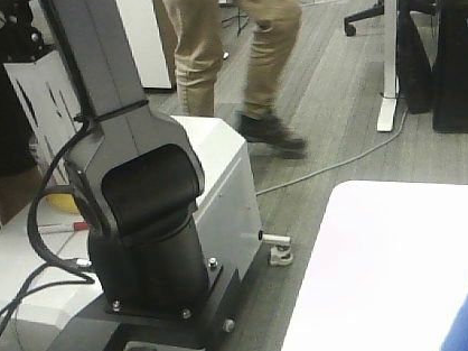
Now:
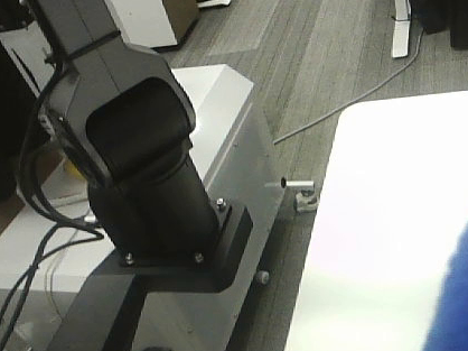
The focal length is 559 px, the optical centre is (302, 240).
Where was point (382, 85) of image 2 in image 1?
[365, 155]
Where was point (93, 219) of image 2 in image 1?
[85, 263]
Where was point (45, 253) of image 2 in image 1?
[29, 290]
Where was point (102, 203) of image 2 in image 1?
[101, 252]
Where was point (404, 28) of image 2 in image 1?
[391, 105]
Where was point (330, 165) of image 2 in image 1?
[318, 237]
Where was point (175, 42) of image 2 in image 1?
[169, 85]
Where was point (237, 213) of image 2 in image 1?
[228, 273]
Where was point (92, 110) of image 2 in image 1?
[110, 167]
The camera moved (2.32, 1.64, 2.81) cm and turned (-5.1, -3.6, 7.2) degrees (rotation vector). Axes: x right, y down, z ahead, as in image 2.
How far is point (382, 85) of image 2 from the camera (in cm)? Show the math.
In image 1: (365, 155)
Lens distortion: small
Corrected for the turn = (365, 155) rotated by (5.1, 3.6, -7.2) degrees = (388, 93)
Shift in y = 93 - 85 = 8 px, too small to triangulate
Depth by eye ≈ 202.7 cm
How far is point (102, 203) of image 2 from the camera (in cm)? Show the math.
In image 1: (101, 252)
Lens distortion: small
Corrected for the turn = (101, 252) rotated by (5.1, 3.6, -7.2) degrees = (140, 225)
Shift in x = 140 - 102 = 38 px
Pixels from centre = 140 - 302 = -162 px
Depth = (focal length × move right - pixels from centre × move ahead) / shift = (559 × 2.32 - (-162) × 2.81) / 38 = (1296.88 - (-455.22)) / 38 = 1752.1 / 38 = 46.1 cm
